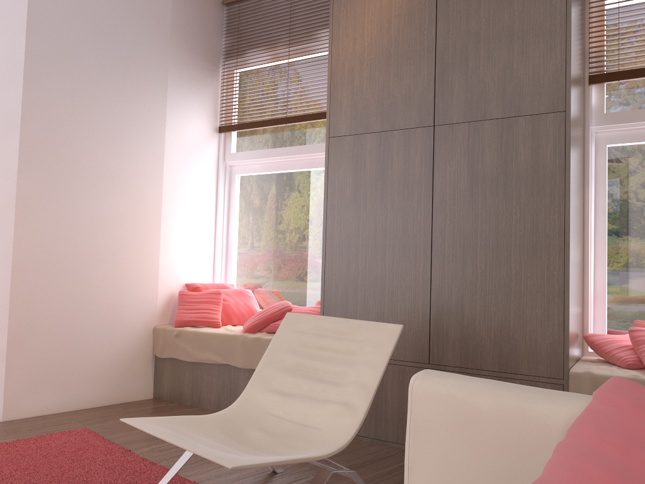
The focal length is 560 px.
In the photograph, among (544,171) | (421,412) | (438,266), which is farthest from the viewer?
(438,266)

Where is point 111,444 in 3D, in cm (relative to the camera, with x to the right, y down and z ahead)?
(-112, 107, 296)

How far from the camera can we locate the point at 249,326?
377 centimetres

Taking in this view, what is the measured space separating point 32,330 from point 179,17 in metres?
2.54

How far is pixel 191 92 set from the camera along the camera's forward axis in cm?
445

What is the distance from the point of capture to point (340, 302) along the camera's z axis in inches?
132

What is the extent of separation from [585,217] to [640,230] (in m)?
0.31

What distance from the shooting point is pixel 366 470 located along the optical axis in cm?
274

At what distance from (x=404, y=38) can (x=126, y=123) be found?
6.69 feet

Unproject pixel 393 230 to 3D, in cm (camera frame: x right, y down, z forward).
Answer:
(41, -7, 321)

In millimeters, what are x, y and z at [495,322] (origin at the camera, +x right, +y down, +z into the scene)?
(893, 415, 2884)

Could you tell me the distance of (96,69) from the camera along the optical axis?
3834 mm

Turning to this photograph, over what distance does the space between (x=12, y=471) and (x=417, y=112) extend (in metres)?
2.71

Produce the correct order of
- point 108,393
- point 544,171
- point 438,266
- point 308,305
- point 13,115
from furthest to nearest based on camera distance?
point 308,305 > point 108,393 > point 13,115 > point 438,266 > point 544,171

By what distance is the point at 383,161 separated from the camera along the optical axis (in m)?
3.27

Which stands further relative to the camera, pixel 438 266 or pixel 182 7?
pixel 182 7

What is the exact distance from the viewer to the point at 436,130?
311cm

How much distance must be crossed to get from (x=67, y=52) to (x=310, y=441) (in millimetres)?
3026

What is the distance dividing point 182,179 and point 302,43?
1.41 meters

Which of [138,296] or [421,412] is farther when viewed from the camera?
[138,296]

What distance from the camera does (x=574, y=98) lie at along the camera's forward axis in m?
2.89

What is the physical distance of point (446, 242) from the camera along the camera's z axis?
3.04 m

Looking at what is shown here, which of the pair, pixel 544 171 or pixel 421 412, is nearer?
pixel 421 412
